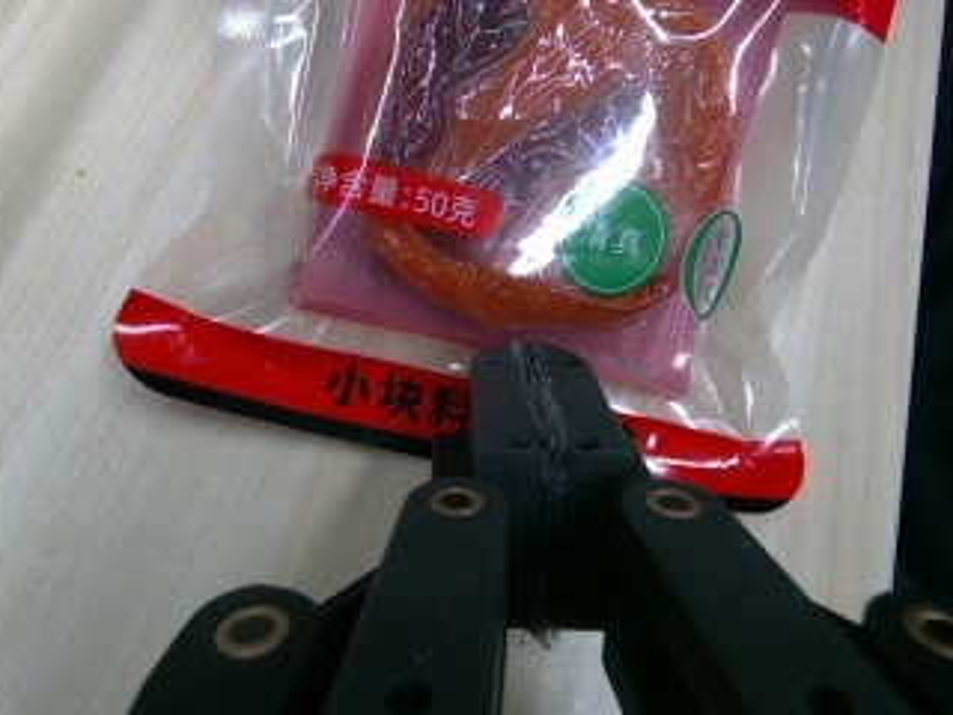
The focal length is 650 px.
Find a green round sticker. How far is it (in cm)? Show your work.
Pixel: (614, 248)
Edges: (577, 284), (660, 211)
Span in pixels = sqrt((660 - 577)**2 + (284 - 211)**2) = 111 px
Actual span ~ 1.9 cm
Distance from the camera = focal length * actual span / span in pixels = 650 * 1.9 / 111 = 11.1 cm
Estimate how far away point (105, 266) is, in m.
0.111
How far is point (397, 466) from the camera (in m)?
0.109
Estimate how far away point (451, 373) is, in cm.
10.4
